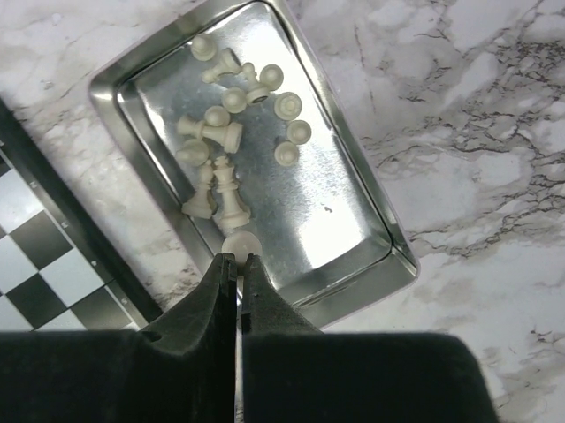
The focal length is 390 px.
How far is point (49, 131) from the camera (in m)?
0.25
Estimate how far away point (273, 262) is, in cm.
27.3
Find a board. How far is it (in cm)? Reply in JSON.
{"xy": [4, 263], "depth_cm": 25.8}
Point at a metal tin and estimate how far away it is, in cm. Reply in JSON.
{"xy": [338, 259], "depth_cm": 27.1}
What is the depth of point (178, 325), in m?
0.08
